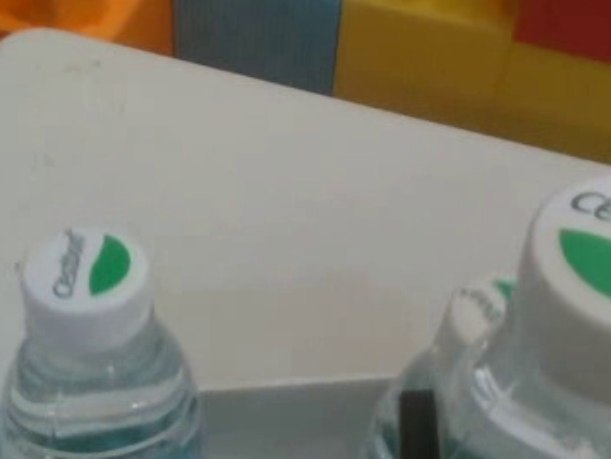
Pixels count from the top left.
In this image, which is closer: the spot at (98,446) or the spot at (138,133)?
The spot at (98,446).
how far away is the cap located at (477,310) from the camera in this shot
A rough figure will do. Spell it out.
Eleven inches.
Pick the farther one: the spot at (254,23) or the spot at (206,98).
The spot at (254,23).
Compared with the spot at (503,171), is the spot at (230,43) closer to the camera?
No.
